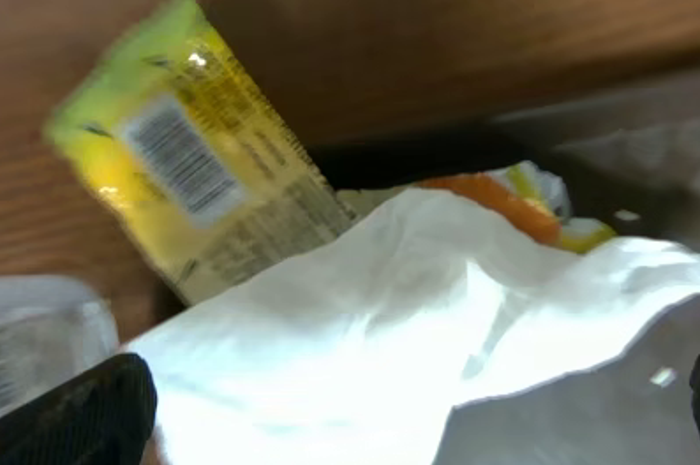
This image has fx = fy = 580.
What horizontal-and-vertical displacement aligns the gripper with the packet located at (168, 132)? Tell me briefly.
Adjust 6.0 cm to the left and 2.4 cm up.
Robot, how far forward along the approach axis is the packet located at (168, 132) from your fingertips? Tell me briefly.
5.4 cm or so.
